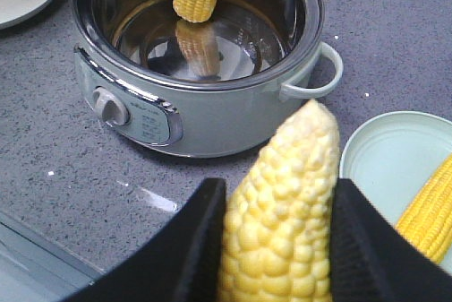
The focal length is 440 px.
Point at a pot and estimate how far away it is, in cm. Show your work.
Position in the image: (184, 97)
Edge pixels: (78, 45), (320, 30)
Apparent size = √((320 − 78)² + (45 − 30)²) = 242 px
Real size ≈ 21.9 cm
Distance from the camera = focal length × real size / apparent size = 440 × 21.9 / 242 = 39.8 cm
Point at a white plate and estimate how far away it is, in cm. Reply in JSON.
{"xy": [393, 152], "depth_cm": 50.7}
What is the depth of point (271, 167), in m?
0.11
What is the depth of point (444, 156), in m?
0.51
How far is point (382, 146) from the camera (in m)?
0.51
